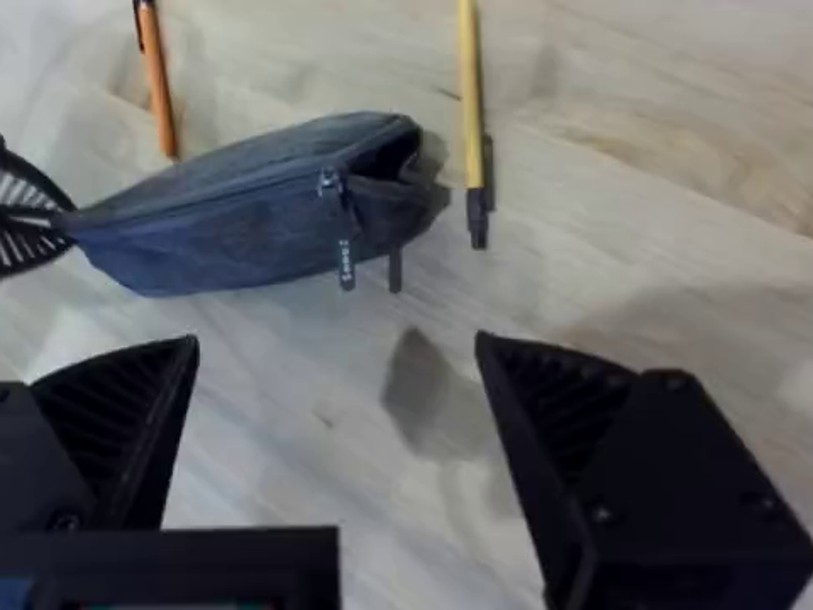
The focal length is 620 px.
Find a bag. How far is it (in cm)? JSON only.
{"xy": [309, 200], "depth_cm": 31.0}
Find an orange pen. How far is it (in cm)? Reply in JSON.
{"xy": [158, 83], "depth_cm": 43.9}
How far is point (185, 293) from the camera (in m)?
0.421
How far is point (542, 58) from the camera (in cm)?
34.3
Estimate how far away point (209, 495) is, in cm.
42.1
